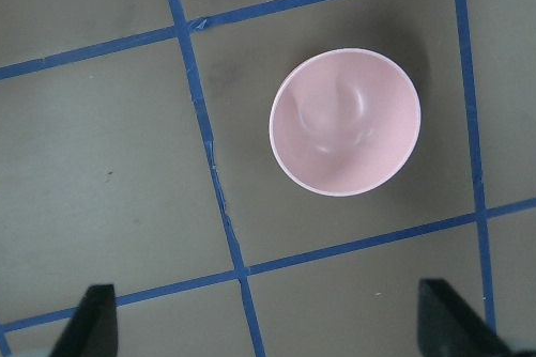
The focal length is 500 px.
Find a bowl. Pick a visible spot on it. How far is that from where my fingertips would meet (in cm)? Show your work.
Where the fingertips would meet: at (263, 293), depth ≈ 16.0 cm
Bowl: at (345, 123), depth ≈ 43.8 cm
Ahead = object depth - fingertip depth = 43.8 - 16.0 = 27.8 cm
Right of the fingertips ≈ 9.2 cm
Down from the fingertips ≈ -5.0 cm
Straight-line distance = sqrt(ahead^2 + right^2 + down^2) = sqrt(27.8^2 + 9.2^2 + (-5.0)^2) = 29.7 cm
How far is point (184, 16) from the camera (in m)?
0.41
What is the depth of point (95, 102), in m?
0.43
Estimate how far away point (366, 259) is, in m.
0.48
